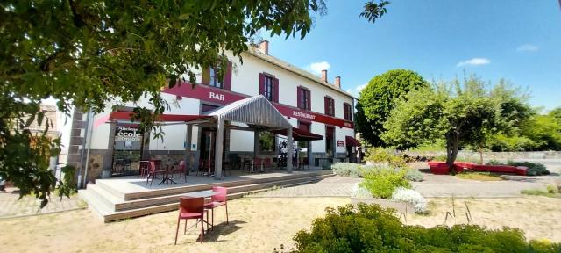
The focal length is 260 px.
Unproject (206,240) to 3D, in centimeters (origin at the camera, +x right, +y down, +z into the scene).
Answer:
(-140, 214, 488)

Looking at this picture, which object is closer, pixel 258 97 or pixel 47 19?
pixel 47 19

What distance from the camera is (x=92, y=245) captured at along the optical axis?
4.59 meters

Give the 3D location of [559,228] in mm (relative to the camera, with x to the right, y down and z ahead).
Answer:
(5699, 2085, 5273)

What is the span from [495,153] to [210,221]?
29462mm

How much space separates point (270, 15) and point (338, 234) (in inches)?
91.5

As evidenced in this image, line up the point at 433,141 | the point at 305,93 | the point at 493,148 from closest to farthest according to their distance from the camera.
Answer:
the point at 433,141 < the point at 305,93 < the point at 493,148

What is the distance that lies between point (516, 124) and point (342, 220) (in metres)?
15.8

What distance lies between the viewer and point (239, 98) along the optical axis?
14.5m

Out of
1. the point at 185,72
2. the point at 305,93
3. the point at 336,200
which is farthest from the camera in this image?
the point at 305,93

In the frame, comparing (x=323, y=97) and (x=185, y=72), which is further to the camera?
(x=323, y=97)

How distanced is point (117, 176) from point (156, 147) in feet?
5.86

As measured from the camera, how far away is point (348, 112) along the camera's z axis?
78.6 feet

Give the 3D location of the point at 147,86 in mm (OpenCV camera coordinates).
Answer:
(-1489, -447, 2896)

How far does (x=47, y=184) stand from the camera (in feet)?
4.24

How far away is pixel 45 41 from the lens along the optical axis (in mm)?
1646

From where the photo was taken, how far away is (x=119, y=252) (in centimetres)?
430

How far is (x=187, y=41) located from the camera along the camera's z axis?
1948 mm

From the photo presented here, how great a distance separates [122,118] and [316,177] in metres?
8.93

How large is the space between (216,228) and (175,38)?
14.3ft

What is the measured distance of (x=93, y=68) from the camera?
2590 millimetres

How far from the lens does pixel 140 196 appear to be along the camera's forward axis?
673 centimetres

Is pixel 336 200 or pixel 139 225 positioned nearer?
pixel 139 225
